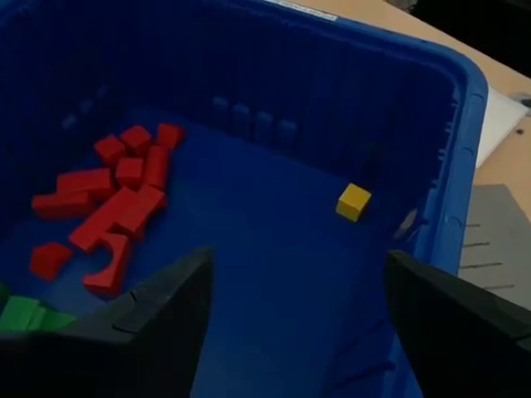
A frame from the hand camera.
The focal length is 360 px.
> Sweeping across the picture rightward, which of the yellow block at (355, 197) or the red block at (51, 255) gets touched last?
The yellow block
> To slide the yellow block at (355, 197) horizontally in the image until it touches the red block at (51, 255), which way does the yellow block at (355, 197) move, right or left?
Left
